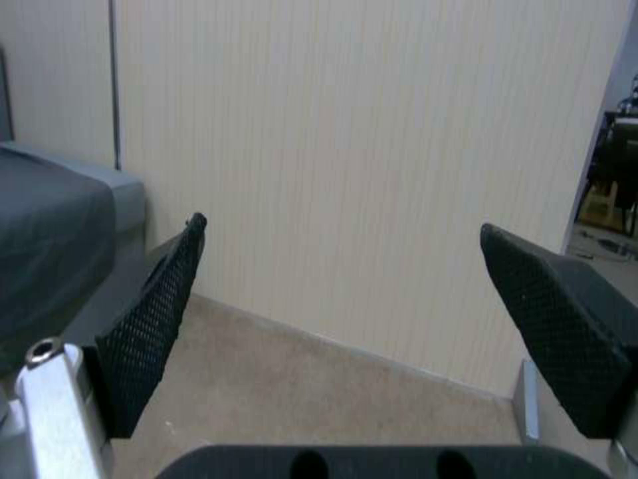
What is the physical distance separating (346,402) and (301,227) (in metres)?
0.392

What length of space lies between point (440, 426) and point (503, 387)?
245mm

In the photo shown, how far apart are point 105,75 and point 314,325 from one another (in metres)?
0.898

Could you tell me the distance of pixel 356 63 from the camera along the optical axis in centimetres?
86.9

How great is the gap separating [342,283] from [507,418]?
0.529 metres

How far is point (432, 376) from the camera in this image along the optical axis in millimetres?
978

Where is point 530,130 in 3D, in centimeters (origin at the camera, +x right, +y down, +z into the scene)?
(52.0, -20.7, 80.3)

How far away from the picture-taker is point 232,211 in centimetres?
102.8

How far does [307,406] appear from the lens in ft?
2.671

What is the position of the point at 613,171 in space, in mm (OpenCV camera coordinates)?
(3229, -577, 3560)

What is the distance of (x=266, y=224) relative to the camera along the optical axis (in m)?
1.012

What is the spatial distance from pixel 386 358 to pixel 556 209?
1.796 feet

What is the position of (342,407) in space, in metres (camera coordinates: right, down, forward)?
(0.056, 0.317, 0.828)

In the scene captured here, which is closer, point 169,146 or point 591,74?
point 591,74

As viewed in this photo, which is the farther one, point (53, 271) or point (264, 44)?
point (264, 44)

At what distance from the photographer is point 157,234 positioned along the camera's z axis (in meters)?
1.104

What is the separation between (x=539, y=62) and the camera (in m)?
0.772

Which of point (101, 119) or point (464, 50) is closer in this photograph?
point (464, 50)

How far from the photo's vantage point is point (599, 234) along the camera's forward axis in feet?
10.236

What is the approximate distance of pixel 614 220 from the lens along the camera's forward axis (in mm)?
3782

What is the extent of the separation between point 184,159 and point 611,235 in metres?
3.908
